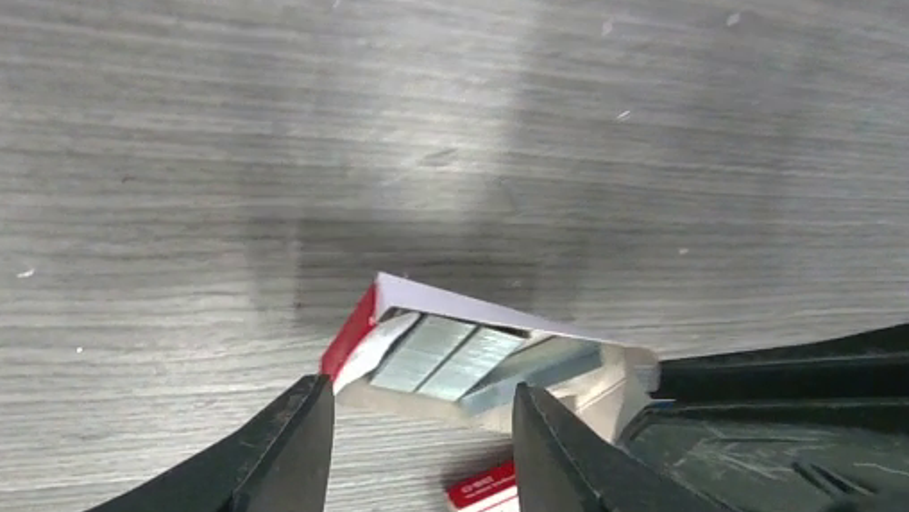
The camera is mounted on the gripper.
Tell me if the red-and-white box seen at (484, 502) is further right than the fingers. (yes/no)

Yes

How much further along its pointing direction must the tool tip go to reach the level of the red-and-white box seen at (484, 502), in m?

0.011 m

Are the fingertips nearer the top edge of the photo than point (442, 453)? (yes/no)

Yes

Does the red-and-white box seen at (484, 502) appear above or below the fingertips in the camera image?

Below

